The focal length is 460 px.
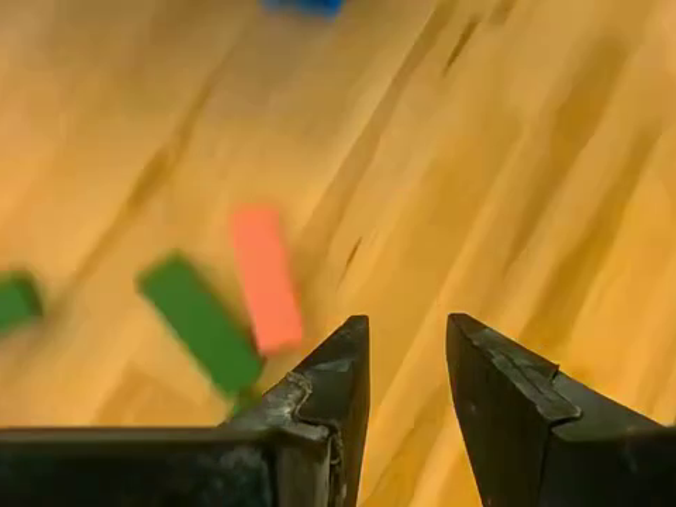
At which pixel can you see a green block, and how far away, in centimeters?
(200, 323), 23.2 centimeters

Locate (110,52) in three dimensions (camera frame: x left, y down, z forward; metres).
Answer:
(0.121, -0.108, 0.253)

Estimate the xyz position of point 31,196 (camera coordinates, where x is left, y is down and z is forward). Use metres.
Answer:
(0.154, -0.029, 0.241)

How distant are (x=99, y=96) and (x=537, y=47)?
26.8 centimetres

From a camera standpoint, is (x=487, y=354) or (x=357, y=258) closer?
(x=487, y=354)

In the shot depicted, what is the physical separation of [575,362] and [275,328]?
18.9 centimetres

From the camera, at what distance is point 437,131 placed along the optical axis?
27.8 cm

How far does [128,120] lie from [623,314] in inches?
12.63

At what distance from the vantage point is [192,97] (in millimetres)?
257

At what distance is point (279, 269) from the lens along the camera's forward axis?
243 mm

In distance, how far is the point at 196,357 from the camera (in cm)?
23.0

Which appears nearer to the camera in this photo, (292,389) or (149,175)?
(292,389)

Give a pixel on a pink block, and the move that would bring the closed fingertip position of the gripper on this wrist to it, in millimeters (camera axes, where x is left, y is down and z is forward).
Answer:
(265, 276), offset (56, -8, 132)

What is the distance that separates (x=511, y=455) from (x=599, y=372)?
0.257 m

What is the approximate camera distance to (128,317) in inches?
9.49

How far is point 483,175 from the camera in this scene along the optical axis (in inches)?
11.00

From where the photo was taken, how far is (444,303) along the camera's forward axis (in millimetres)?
268

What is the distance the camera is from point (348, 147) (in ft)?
0.880
